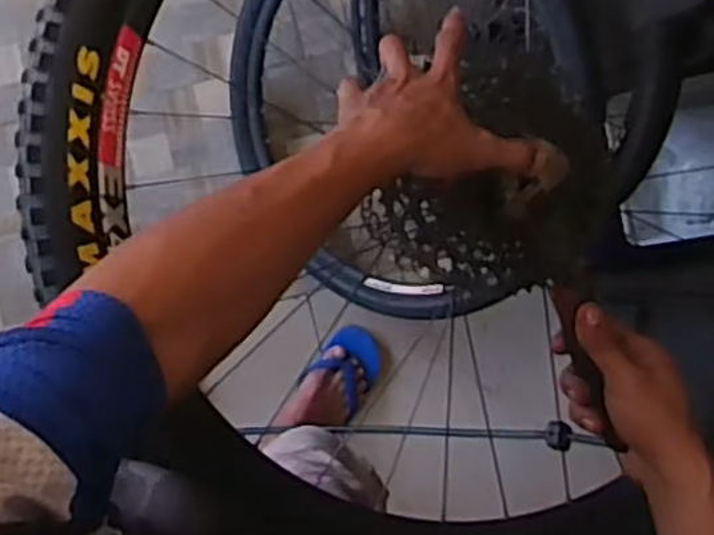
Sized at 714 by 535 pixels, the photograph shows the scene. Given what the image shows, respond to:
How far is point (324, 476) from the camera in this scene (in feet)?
2.82

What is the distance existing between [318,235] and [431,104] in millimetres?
141

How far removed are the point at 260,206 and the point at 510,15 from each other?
0.86 metres

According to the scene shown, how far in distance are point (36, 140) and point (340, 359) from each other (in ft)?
2.97

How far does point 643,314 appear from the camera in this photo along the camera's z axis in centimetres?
135.4

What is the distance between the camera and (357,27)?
1.45 meters

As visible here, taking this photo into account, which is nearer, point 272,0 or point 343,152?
point 343,152

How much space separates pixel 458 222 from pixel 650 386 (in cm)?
19.0

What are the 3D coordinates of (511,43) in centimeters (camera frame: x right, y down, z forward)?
(22.3, -32.4, 123.1)

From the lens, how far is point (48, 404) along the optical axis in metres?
0.32

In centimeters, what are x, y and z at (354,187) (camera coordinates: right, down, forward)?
(-0.2, -5.0, 53.1)

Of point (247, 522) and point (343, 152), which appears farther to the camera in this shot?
point (247, 522)

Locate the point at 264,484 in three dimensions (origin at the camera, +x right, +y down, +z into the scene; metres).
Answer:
(-0.072, 0.170, 0.683)

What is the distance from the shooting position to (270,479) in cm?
68.7

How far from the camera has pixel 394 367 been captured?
1.47 m

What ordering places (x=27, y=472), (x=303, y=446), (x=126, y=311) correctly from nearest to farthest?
1. (x=27, y=472)
2. (x=126, y=311)
3. (x=303, y=446)

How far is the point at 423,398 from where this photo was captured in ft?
4.73

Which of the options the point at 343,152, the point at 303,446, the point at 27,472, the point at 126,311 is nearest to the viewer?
the point at 27,472

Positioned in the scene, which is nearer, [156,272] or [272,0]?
[156,272]

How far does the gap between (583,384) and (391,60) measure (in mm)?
281

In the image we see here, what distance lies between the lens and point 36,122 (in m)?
0.61

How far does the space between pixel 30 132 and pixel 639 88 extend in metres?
0.71

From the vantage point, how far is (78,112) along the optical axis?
622 mm
